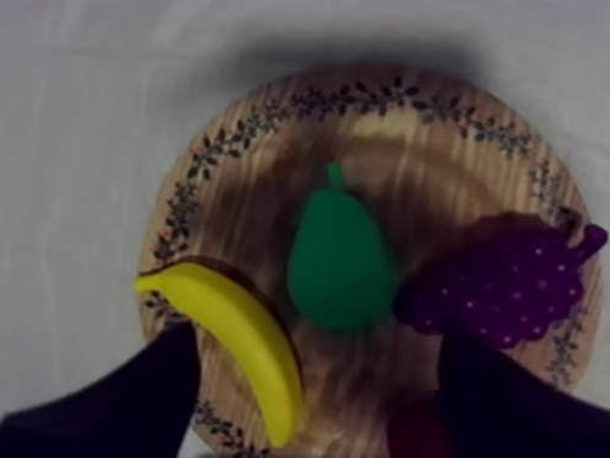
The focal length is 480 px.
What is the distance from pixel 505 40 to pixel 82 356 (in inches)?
15.30

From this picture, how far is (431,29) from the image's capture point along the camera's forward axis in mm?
276

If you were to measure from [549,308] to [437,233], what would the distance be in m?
0.086

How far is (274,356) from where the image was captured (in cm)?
27.8

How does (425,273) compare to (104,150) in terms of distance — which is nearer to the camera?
(425,273)

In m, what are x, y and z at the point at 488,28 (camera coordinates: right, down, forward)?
(0.117, -0.130, 0.270)

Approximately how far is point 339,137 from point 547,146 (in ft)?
0.424

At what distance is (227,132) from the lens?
295mm

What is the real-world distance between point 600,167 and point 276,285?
0.230 meters

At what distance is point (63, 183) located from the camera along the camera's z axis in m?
0.330

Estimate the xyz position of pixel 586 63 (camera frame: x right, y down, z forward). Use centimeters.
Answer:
(18.6, -11.1, 26.1)

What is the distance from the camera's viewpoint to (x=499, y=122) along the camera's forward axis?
26.3cm

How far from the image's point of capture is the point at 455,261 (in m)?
0.254

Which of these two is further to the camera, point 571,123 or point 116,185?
point 116,185

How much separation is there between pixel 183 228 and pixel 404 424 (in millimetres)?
196

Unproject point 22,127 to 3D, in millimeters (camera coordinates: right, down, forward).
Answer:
(-233, -83, 332)

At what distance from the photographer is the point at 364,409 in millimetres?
304

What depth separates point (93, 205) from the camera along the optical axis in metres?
0.327

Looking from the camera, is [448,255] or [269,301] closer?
[448,255]

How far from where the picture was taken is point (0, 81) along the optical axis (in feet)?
1.092

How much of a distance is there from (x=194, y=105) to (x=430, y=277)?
0.189 m
